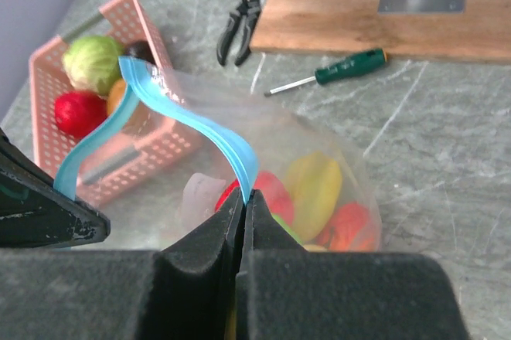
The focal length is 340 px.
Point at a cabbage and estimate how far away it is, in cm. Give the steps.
Position in the image: (90, 63)
Opposite edges: (87, 90), (95, 36)
Apparent size = √((95 − 87)² + (90 − 36)²) = 55 px
Real size ≈ 8.3 cm
Depth = focal length × real size ÷ apparent size = 340 × 8.3 ÷ 55 = 51.3 cm
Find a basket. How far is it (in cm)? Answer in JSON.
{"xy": [172, 141], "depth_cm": 41.5}
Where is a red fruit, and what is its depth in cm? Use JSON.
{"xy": [79, 106], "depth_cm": 49.1}
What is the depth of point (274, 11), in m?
0.504
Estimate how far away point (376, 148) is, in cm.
38.2
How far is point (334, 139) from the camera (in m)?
0.401
